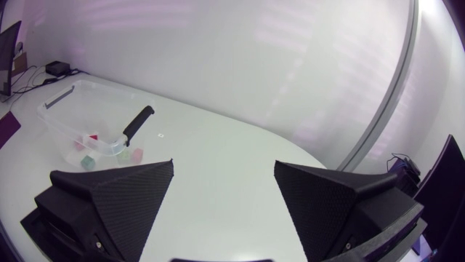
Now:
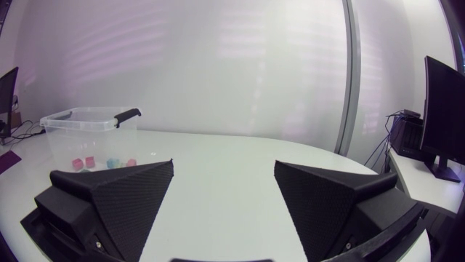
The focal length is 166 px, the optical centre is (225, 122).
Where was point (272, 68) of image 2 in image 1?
[307, 68]
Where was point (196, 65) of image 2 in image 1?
[226, 40]
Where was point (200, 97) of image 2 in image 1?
[222, 76]
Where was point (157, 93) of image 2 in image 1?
[175, 59]
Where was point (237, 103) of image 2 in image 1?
[259, 93]
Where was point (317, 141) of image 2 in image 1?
[322, 150]
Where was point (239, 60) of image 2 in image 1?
[276, 49]
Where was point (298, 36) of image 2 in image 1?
[346, 45]
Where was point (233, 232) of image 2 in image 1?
[226, 251]
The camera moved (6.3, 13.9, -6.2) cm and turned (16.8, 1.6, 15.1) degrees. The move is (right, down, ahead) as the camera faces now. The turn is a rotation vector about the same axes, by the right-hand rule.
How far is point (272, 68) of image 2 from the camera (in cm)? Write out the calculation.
Same point in image 1: (307, 68)
Lens distortion: too large to triangulate
Estimated depth ≈ 75.3 cm
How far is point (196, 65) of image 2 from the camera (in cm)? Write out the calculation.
Same point in image 1: (226, 40)
Lens distortion: too large to triangulate
Estimated depth ≈ 74.5 cm
